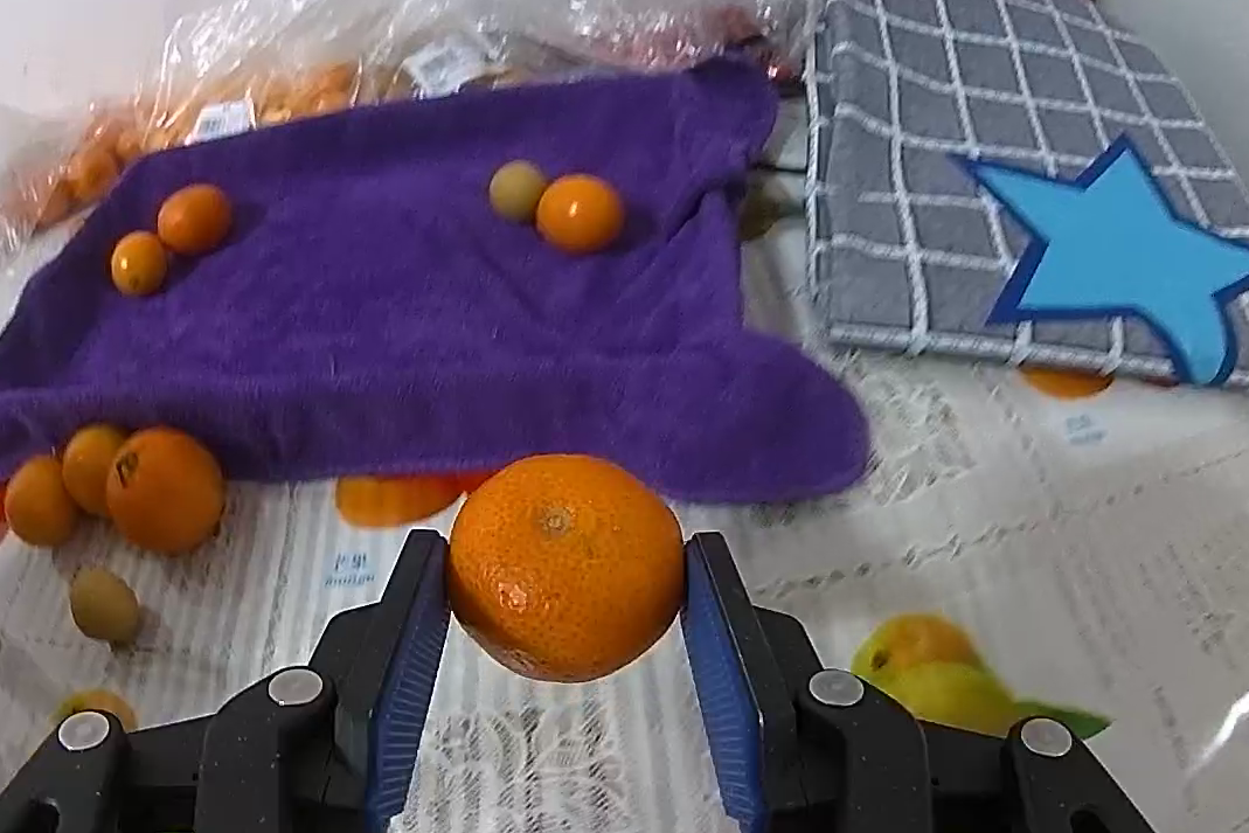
If the large orange at x=561, y=550 were picked up and set down at the blue star at x=1112, y=250, which way would it have moved across the image: left or right?
Answer: right
Is a finger opening of 2 cm wide enough for the large orange at x=561, y=550? Yes or no?
Answer: no
Should the blue star at x=1112, y=250 go down or up in the frame in order to reach the large orange at x=561, y=550?
Answer: down
Is the blue star at x=1112, y=250 farther from the camera than the large orange at x=561, y=550? Answer farther if so, closer if not.
Answer: farther
